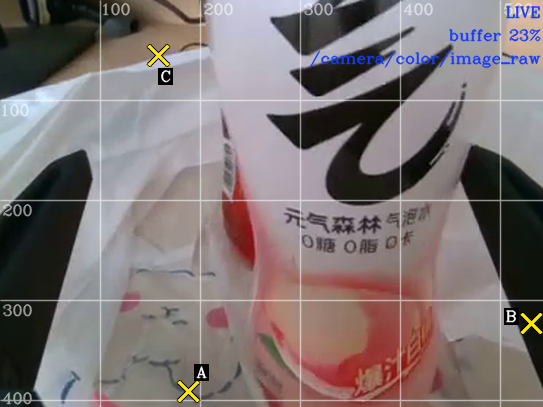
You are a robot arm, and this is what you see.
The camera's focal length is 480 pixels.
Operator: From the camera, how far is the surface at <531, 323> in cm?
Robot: About 9.8 cm.
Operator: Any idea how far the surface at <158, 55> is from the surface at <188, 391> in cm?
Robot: About 40.2 cm.
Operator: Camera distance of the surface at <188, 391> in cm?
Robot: About 19.3 cm.
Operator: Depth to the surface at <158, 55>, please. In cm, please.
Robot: About 50.4 cm.
